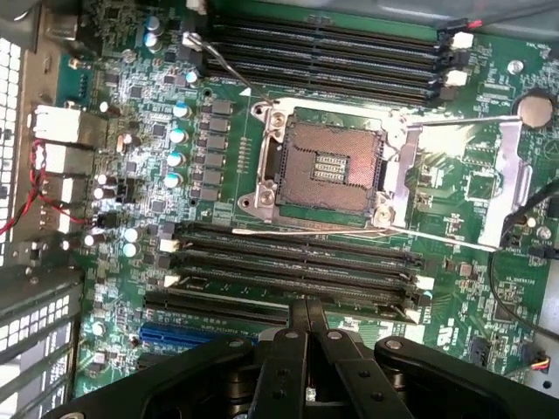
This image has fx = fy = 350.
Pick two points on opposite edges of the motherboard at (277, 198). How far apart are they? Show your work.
Actual size ≈ 23.4 cm
Edge pixels: (72, 198), (525, 198)
Size in the image = 525 − 72 = 453 px
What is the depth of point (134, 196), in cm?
21.2
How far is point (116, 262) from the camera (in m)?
0.215
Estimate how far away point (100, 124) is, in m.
0.201
